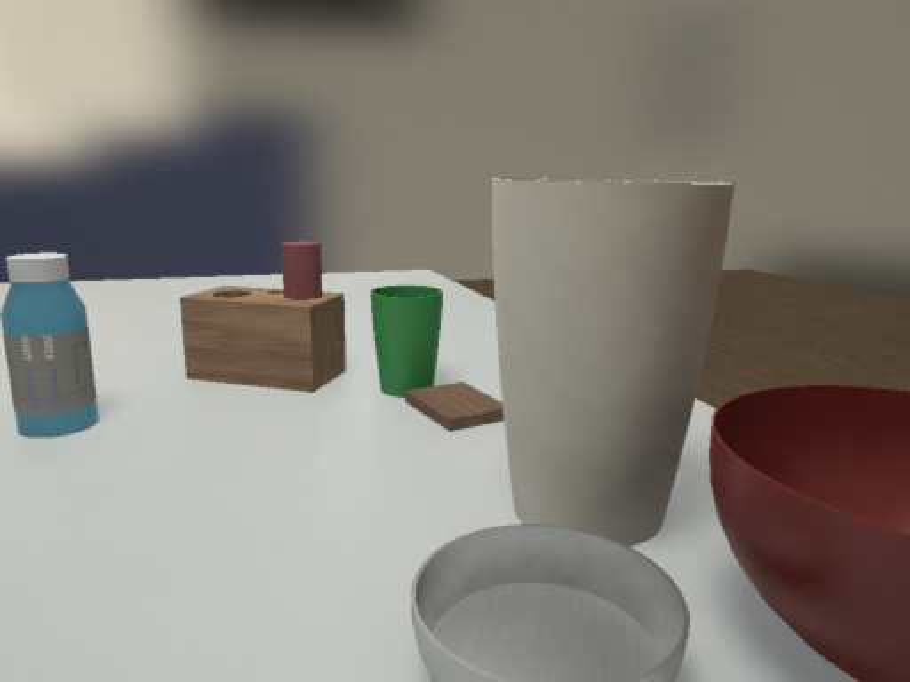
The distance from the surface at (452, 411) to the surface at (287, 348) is 5 inches.
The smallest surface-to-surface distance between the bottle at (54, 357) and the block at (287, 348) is 3 inches.
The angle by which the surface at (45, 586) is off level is 0 deg.
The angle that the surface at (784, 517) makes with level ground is 87 deg.
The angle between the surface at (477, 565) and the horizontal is 77 deg.
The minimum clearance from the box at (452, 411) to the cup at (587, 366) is 3 inches.
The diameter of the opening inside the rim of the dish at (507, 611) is 3 inches.
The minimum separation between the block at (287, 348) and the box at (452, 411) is 3 inches.
